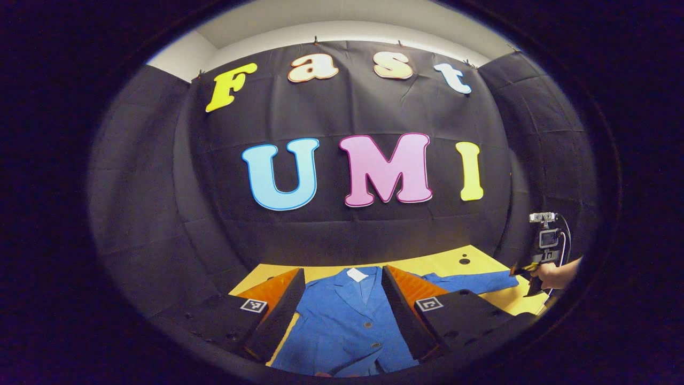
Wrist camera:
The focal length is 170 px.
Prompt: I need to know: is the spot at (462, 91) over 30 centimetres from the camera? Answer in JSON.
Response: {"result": true}

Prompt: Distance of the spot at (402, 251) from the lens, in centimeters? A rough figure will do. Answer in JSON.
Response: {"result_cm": 72}

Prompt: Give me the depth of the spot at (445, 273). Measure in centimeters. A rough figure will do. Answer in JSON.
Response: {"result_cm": 56}

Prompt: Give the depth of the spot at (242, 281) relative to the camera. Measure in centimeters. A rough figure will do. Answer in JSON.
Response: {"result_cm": 57}

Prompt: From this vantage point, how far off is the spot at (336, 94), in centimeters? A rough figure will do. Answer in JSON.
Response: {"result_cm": 61}

